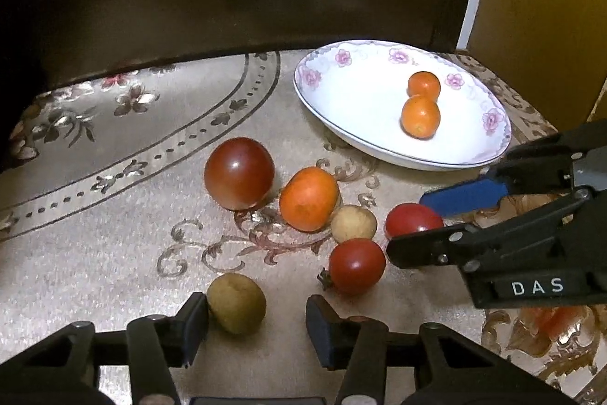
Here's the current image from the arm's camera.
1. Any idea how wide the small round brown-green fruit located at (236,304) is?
2.5 centimeters
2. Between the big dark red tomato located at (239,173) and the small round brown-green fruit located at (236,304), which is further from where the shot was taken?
the big dark red tomato
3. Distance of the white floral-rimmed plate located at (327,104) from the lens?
25.4 centimeters
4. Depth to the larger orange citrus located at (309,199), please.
17.6 centimeters
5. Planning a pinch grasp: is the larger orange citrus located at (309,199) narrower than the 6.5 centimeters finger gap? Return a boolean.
true
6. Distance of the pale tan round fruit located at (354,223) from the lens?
17.4 centimeters
